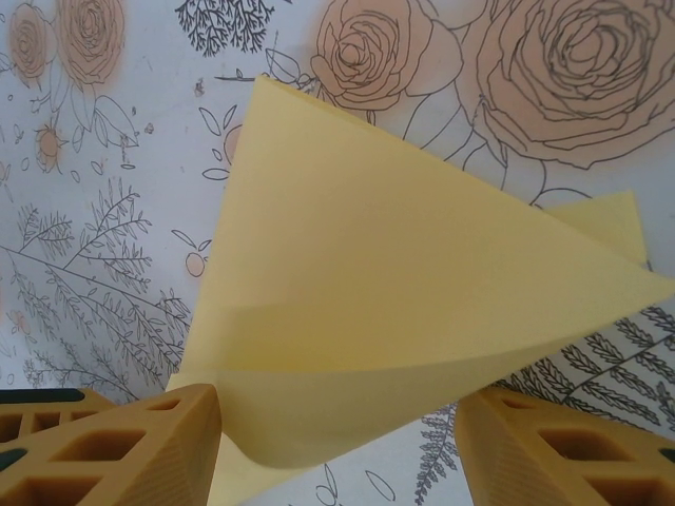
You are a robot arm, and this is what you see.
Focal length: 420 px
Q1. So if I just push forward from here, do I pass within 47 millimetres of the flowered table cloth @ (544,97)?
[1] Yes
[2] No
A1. 2

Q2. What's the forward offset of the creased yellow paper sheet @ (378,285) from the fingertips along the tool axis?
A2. 1.2 centimetres.

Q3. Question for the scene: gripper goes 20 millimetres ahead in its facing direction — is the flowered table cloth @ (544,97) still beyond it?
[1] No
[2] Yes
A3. 1

